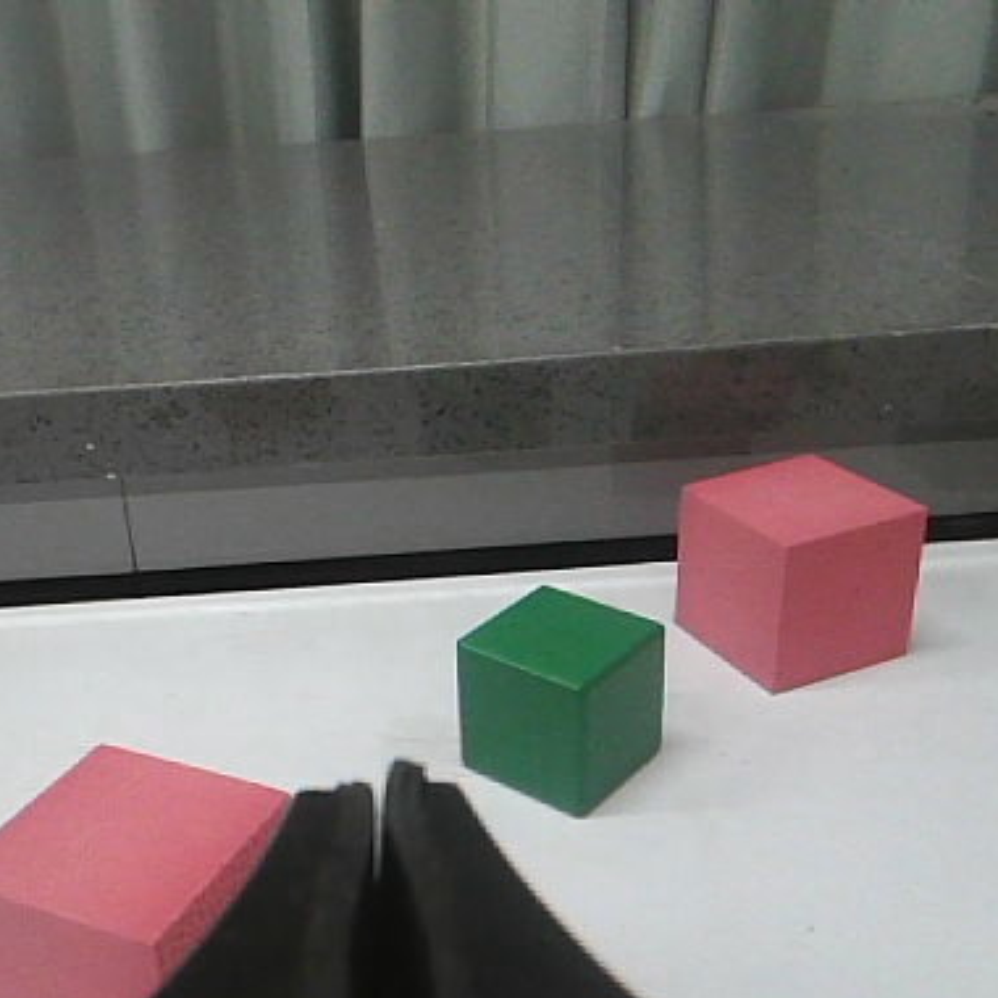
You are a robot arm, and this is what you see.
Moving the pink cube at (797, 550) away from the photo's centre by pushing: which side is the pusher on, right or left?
left

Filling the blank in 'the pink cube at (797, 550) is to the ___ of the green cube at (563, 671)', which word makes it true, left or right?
right

